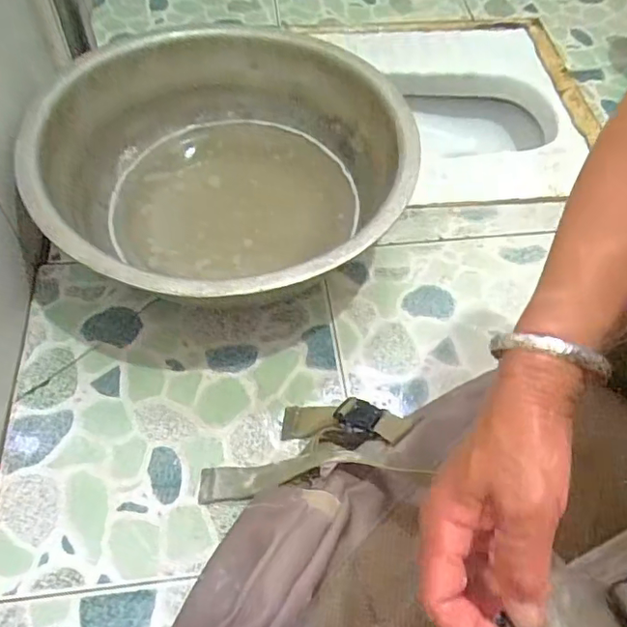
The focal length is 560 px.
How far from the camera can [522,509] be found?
237 millimetres

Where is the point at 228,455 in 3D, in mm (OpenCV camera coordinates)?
(-68, 114, 446)

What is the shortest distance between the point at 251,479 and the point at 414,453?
12.6 centimetres

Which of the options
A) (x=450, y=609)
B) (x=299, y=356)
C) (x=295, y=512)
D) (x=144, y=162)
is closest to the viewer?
(x=450, y=609)

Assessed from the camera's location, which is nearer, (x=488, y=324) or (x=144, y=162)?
(x=488, y=324)

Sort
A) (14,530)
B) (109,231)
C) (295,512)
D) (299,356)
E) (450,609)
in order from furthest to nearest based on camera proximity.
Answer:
(109,231), (299,356), (14,530), (295,512), (450,609)

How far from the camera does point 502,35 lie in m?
0.84

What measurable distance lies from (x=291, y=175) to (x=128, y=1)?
0.49 metres

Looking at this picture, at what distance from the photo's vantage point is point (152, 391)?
1.554ft

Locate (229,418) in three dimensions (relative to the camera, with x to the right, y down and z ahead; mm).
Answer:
(-70, 88, 462)

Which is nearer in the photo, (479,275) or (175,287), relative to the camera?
(175,287)

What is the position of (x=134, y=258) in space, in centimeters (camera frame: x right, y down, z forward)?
(-17.3, -5.3, 53.8)

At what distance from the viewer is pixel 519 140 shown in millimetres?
846

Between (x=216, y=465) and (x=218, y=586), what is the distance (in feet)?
0.34

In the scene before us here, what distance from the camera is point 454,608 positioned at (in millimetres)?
250

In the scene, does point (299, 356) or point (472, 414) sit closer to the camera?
point (472, 414)

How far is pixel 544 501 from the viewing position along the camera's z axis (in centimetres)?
23.5

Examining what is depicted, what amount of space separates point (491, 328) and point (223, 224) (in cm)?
28.4

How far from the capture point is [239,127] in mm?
658

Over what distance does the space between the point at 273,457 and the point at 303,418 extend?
39 mm

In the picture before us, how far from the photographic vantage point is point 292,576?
336 millimetres

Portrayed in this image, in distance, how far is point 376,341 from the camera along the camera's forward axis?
51.8 centimetres

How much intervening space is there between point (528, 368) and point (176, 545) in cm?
28.4
